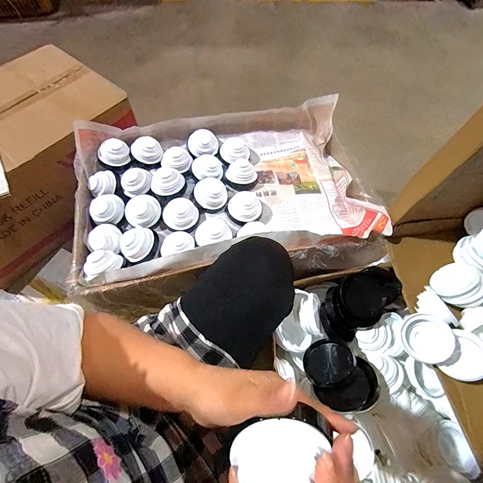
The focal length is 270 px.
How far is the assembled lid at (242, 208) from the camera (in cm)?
66.2
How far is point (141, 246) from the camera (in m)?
0.60
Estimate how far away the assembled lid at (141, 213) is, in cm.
64.8
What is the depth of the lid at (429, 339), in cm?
47.9
